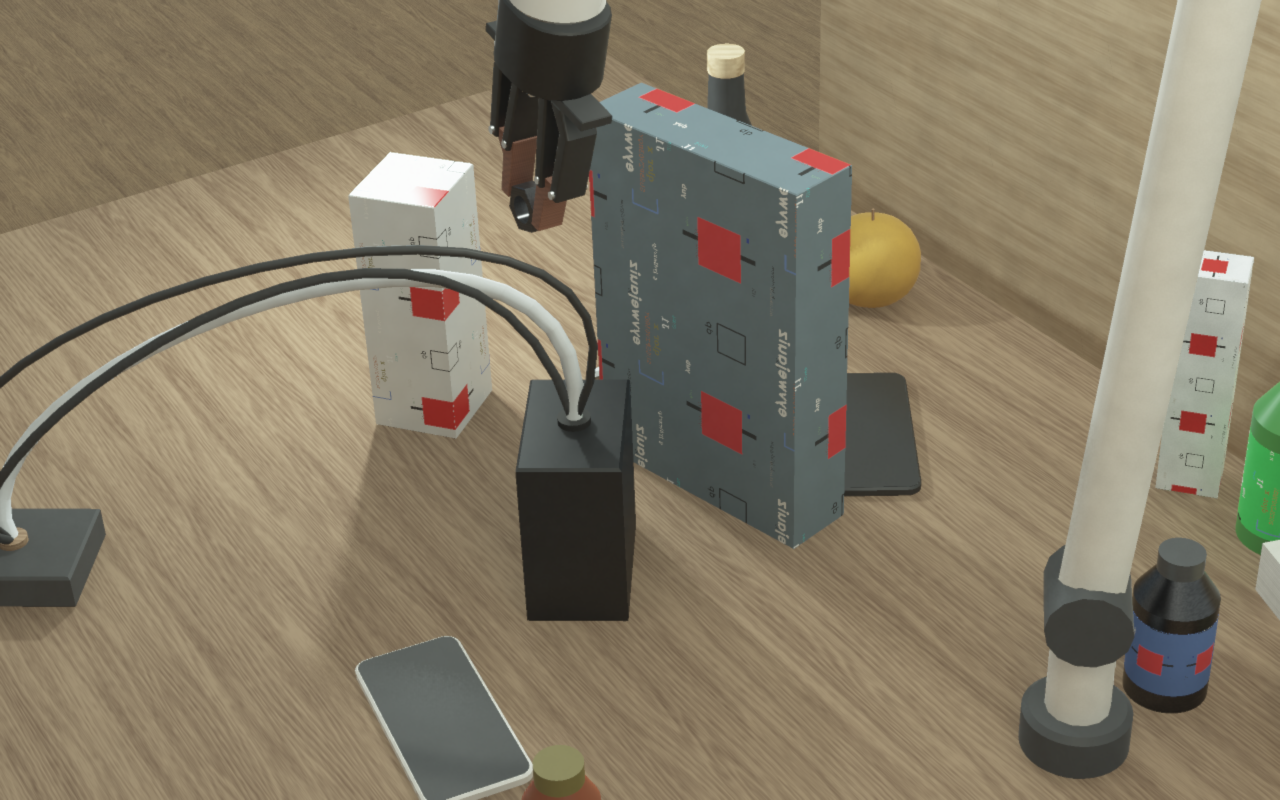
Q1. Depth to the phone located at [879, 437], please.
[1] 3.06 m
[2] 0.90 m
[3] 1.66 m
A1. 3

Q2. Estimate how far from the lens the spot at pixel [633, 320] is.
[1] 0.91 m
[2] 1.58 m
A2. 2

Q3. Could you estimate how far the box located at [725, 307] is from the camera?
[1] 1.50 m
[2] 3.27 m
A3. 1

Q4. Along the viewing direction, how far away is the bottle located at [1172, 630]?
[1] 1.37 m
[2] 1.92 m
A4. 1

